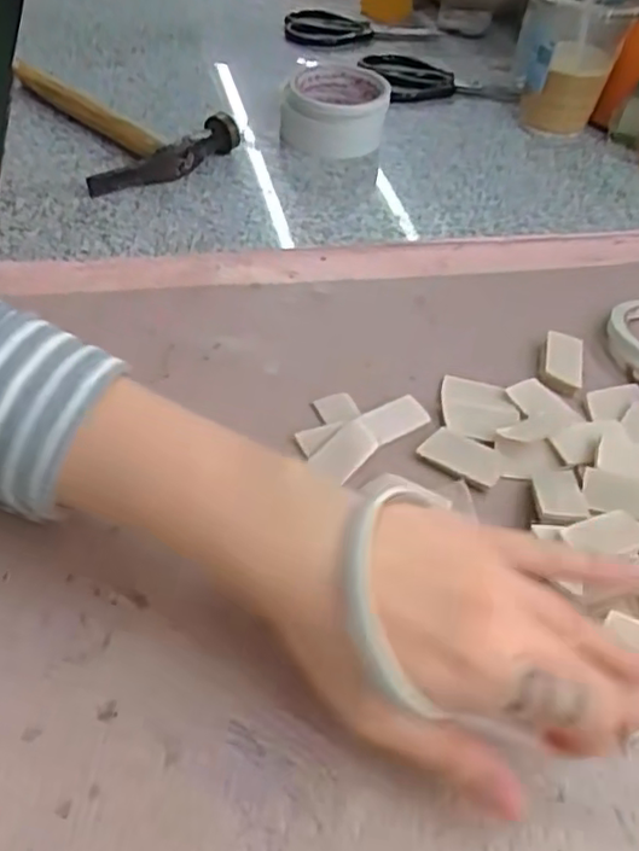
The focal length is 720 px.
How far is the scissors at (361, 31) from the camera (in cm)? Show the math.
Edges: (283, 28), (460, 29)
Actual size across the line of sight: about 21.2 cm
Apparent size = sqrt((460 - 283)^2 + (29 - 28)^2) = 177 px
Distance = focal length * actual size / apparent size = 720 * 21.2 / 177 = 86.2 cm
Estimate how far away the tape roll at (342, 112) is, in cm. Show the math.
Edges: (280, 110), (388, 110)
Actual size across the line of sight: about 9.7 cm
Apparent size = 388 - 280 = 108 px
Distance = focal length * actual size / apparent size = 720 * 9.7 / 108 = 64.7 cm
